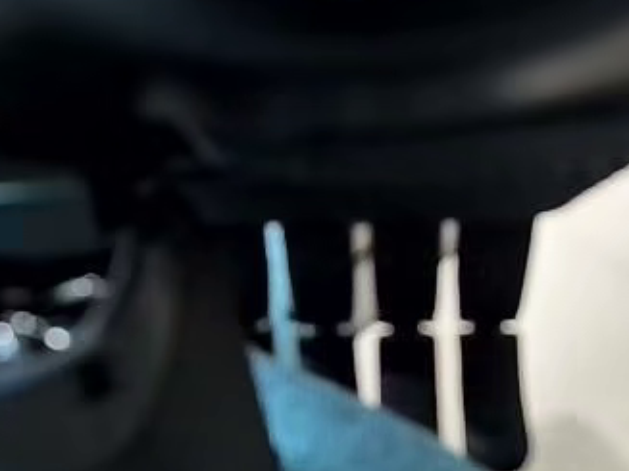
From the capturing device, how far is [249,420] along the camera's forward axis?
76 millimetres

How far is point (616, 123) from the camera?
2.30 inches

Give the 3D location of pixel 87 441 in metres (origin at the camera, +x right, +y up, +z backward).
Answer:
(-0.024, -0.022, -0.063)

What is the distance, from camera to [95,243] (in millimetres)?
64

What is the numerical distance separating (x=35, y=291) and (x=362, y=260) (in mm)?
75

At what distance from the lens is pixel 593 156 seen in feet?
0.204

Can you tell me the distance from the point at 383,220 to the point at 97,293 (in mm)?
35

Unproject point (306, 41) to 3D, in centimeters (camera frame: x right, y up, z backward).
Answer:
(0.0, 1.5, -5.1)

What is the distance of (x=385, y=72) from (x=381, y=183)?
1.6cm

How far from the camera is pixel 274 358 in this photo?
0.451 ft

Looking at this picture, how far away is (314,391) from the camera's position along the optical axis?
0.378ft

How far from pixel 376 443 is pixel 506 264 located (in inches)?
1.97

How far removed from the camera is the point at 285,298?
0.134 meters

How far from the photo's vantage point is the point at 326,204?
0.236ft

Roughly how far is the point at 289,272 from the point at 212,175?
7.0 cm

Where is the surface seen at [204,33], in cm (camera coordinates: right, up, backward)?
(-0.8, 1.6, -5.1)

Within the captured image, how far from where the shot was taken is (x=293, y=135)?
57mm

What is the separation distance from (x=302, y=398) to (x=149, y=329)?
0.056m
